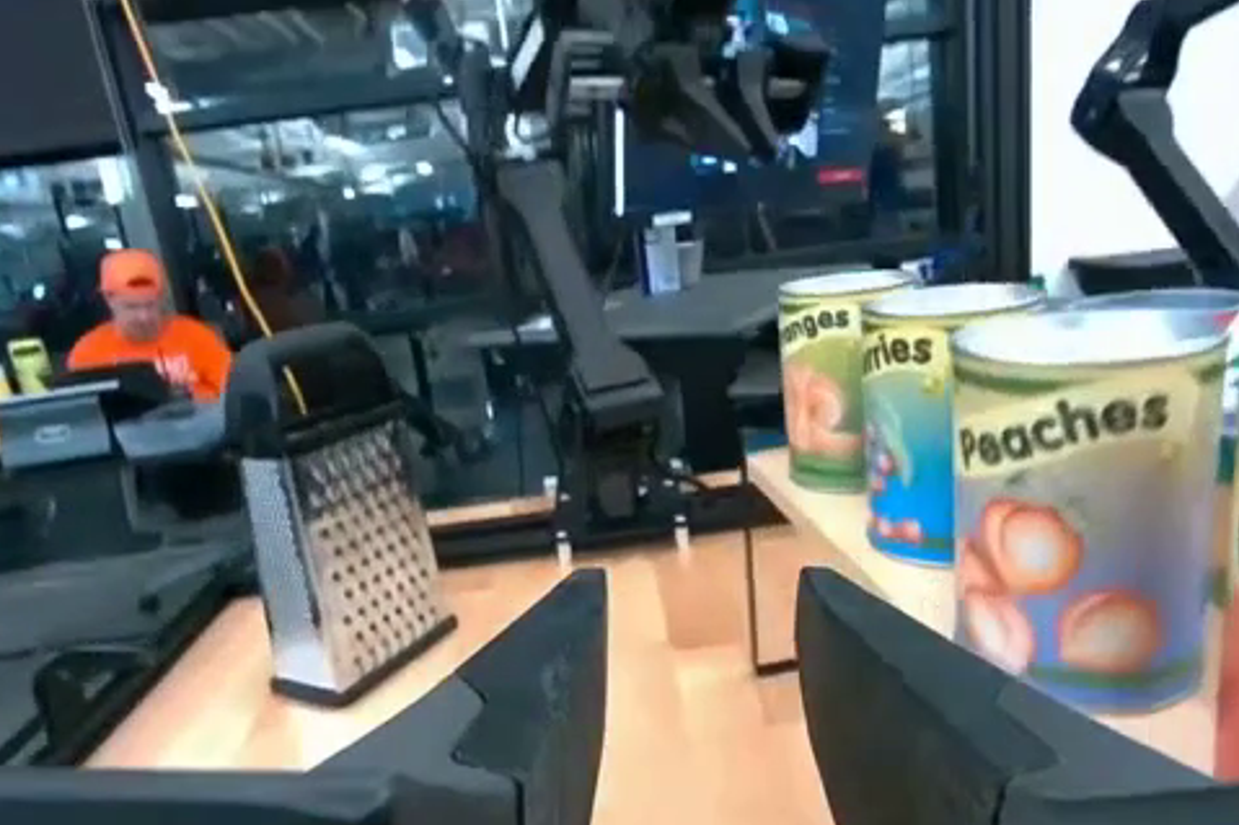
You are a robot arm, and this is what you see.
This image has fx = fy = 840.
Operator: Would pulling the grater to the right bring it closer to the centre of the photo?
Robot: Yes
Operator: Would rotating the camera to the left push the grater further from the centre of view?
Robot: No
